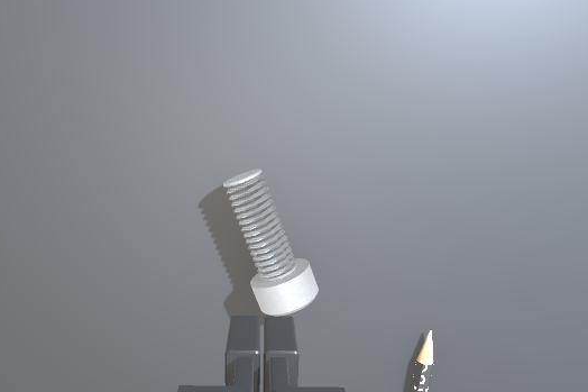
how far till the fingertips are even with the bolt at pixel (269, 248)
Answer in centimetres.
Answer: 9.7
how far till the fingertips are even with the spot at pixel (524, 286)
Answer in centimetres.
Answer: 12.6
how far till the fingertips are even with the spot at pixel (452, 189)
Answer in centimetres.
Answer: 12.4
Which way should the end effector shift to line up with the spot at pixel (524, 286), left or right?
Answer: right
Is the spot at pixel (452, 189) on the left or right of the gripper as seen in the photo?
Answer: right
